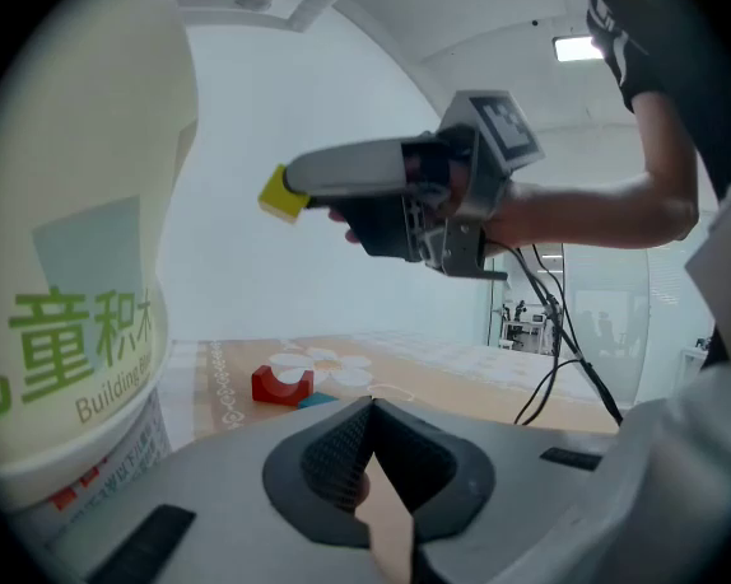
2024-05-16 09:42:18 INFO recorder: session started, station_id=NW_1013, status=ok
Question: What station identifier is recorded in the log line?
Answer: The recorded station identifier is NW_1013.

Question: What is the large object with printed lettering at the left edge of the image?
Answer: A building blocks container

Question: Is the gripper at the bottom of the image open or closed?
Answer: The gripper appears to be closed, with its fingertips meeting.

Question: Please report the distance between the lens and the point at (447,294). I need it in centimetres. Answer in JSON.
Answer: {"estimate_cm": 119.4}

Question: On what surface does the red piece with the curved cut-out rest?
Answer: A table with a floral covering

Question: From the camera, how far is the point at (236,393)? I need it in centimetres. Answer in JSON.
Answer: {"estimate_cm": 17.3}

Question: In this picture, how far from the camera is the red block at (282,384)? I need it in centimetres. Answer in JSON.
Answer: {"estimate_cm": 19.2}

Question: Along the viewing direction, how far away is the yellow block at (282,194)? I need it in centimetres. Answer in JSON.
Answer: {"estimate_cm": 12.5}

